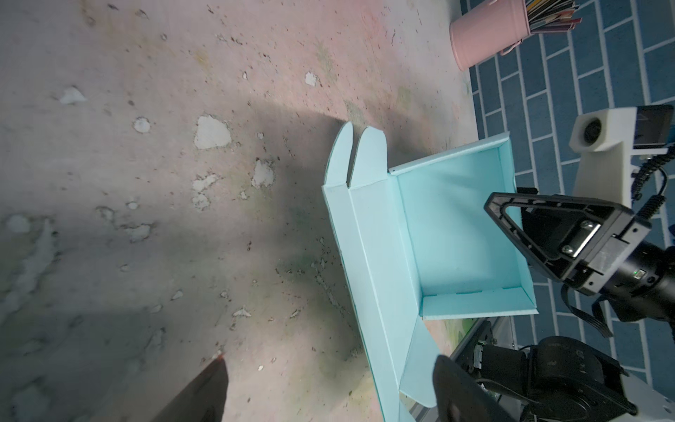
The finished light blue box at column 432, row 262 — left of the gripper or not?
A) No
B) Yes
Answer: A)
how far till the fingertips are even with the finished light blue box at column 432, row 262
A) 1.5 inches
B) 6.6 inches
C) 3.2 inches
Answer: B)
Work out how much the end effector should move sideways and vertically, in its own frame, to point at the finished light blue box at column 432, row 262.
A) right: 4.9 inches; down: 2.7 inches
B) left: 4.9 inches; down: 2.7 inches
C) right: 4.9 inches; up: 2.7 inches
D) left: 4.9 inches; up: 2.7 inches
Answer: A)
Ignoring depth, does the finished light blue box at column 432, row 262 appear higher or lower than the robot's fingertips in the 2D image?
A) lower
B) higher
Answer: B)
